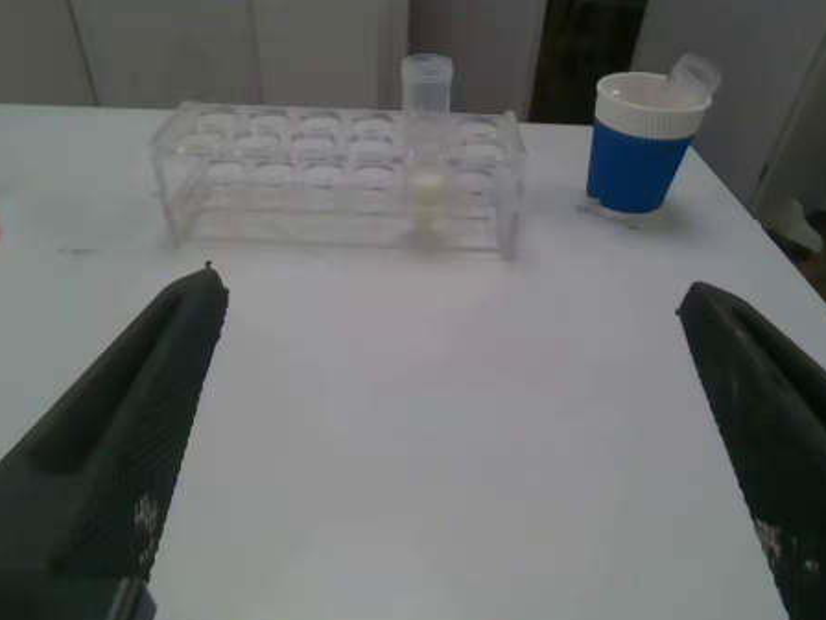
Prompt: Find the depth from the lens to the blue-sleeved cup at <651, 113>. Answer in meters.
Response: 0.396 meters

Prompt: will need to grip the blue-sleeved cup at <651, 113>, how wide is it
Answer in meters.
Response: 0.064 meters

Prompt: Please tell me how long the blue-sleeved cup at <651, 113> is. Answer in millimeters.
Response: 104 millimeters

